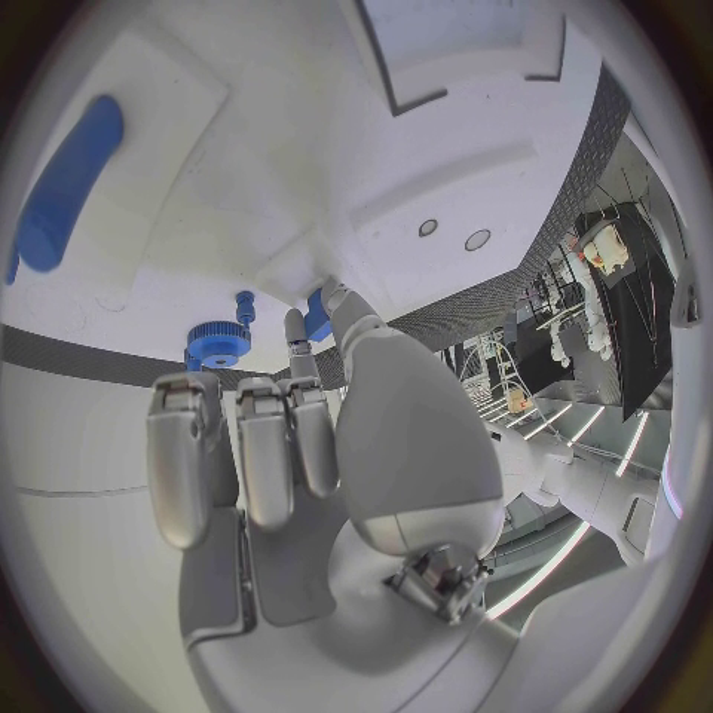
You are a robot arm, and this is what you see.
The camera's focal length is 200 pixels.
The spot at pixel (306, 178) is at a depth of 3.0 inches.
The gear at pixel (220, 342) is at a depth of 6.3 inches.
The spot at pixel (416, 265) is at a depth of 5.7 inches.
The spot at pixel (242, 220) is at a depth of 3.2 inches.
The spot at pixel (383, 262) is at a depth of 5.3 inches.
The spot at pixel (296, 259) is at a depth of 4.6 inches.
